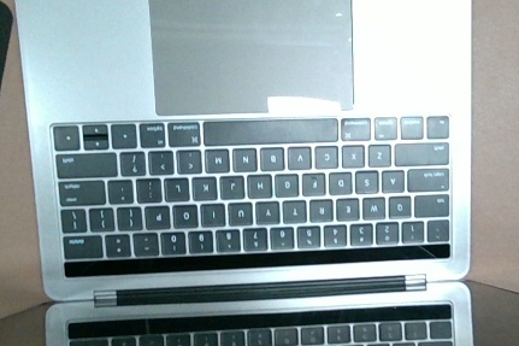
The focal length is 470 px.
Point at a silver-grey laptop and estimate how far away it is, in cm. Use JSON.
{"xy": [252, 145], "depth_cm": 31.9}
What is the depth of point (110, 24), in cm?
30.3
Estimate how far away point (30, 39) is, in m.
0.300
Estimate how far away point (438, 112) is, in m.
0.327
